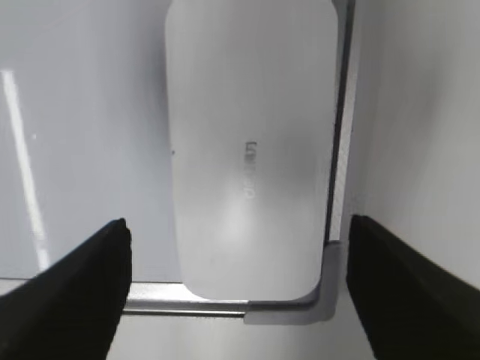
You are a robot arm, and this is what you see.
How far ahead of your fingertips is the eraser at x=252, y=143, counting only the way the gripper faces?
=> About 4.0 cm along the axis.
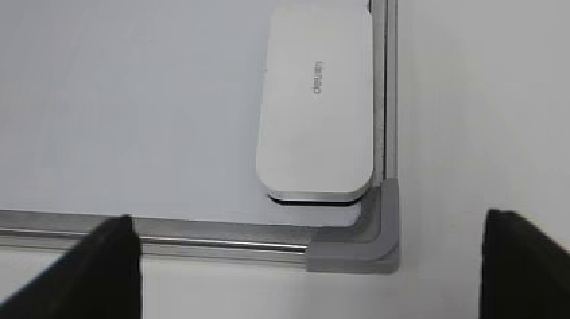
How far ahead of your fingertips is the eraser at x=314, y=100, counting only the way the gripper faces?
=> About 23.4 cm along the axis.
